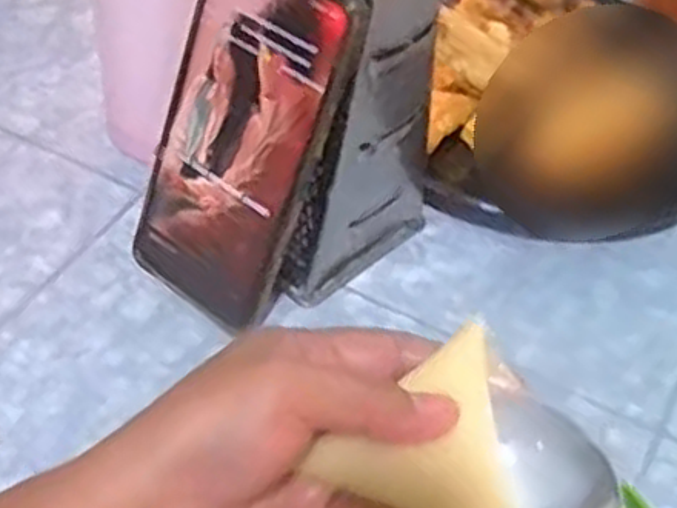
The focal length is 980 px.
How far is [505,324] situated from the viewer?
0.49 metres

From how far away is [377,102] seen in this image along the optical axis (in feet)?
1.40

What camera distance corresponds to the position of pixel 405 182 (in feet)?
1.59

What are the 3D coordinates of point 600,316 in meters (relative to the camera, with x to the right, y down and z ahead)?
(0.119, 0.030, 0.495)

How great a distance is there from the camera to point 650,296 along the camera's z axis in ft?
1.66

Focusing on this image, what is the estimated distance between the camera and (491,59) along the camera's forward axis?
0.56m

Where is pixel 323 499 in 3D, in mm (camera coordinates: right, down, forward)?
(-7, 82, 335)

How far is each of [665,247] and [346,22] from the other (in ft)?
0.77

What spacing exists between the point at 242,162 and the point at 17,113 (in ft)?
0.61

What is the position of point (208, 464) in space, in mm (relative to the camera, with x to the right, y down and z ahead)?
(-41, 65, 300)

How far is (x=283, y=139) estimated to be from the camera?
16.19 inches

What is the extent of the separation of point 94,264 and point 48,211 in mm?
44

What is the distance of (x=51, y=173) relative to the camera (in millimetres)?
517

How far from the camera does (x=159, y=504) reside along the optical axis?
29.7cm

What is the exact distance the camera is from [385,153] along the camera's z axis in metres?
0.45

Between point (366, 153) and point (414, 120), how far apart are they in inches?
1.32
